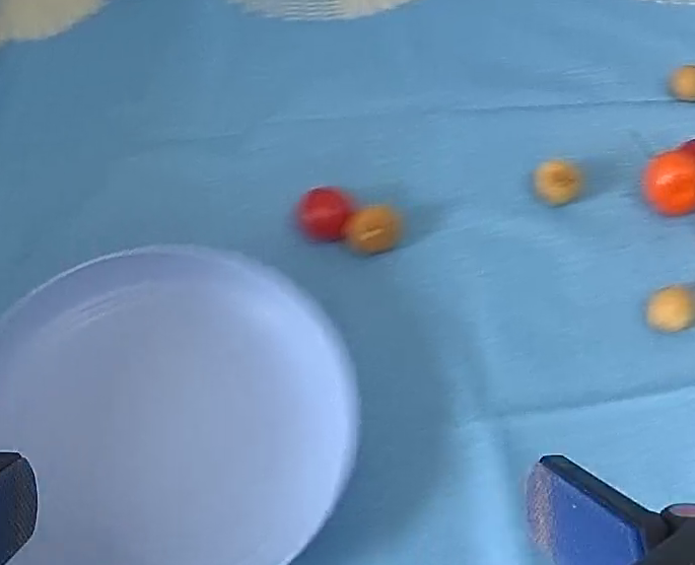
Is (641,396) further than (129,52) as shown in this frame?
No

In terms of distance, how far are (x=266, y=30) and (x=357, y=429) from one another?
30.6 cm

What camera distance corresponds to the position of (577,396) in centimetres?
35.4

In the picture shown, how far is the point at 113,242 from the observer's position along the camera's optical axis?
1.356 ft

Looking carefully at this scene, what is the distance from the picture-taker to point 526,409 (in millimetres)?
351

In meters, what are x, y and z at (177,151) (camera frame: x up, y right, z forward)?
(0.081, -0.105, 0.454)

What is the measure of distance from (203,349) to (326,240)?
9.4 centimetres

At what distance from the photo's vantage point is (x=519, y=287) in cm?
39.3

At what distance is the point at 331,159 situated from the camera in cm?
44.9

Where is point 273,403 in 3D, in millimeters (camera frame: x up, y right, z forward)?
(-56, -34, 348)

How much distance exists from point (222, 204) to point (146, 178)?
54mm

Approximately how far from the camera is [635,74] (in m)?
0.486

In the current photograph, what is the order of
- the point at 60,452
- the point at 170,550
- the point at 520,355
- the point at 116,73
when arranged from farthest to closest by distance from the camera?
the point at 116,73
the point at 520,355
the point at 60,452
the point at 170,550

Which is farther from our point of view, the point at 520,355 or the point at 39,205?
the point at 39,205

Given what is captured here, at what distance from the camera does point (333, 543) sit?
1.039ft

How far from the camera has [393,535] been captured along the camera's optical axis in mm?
318

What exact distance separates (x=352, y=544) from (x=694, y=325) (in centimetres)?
21.2

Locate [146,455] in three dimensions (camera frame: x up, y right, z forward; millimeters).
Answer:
(-81, -92, 335)

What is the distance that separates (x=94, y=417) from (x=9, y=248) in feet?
0.427

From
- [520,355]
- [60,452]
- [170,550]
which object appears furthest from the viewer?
[520,355]

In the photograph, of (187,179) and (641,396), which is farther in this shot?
(187,179)

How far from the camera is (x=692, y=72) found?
1.498 feet

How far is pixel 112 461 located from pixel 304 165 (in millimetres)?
208
